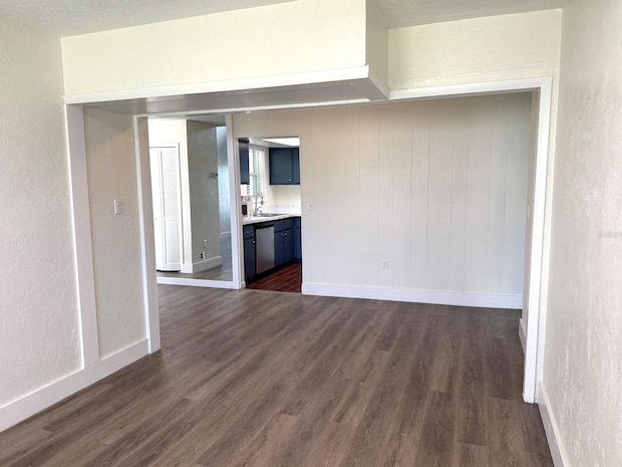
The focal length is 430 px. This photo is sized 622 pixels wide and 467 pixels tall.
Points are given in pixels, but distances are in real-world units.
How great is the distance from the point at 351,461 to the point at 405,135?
3.61 meters

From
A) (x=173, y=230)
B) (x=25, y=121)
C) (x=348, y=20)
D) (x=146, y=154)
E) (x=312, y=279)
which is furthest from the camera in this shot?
(x=173, y=230)

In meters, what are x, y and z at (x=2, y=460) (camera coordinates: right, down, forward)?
(-1.61, 1.19, 2.25)

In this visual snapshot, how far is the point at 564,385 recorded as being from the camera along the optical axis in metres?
2.04

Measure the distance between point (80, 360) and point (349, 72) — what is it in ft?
8.60

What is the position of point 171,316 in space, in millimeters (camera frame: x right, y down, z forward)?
(-1534, 913, 4713)

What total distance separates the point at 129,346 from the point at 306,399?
61.8 inches

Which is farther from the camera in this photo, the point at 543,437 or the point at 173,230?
the point at 173,230

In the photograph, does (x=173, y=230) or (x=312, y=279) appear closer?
(x=312, y=279)

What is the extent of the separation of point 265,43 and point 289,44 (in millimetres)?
143

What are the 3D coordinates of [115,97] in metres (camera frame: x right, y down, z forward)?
(-1.23, -0.85, 2.71)

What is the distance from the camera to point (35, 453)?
7.58 feet

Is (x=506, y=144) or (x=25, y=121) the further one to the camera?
(x=506, y=144)

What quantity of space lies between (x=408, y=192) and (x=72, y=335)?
11.8 ft

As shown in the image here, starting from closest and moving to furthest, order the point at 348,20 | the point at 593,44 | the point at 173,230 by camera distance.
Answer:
the point at 593,44
the point at 348,20
the point at 173,230

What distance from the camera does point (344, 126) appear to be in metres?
5.09

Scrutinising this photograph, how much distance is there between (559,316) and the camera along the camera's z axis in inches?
87.7

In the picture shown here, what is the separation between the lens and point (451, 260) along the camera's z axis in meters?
4.85

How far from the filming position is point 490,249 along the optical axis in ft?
15.4

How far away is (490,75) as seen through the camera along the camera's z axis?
8.28 feet

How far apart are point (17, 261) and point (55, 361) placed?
725 mm

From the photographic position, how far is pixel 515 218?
4598 millimetres

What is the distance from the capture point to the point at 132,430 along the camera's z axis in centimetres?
252
